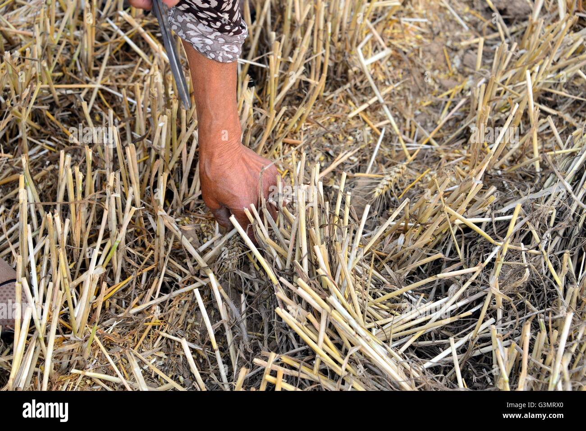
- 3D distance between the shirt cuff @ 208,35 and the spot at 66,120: 0.48 m.
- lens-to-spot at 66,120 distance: 1.57 m.
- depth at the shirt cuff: 1.21 m.
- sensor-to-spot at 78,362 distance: 1.25 m.
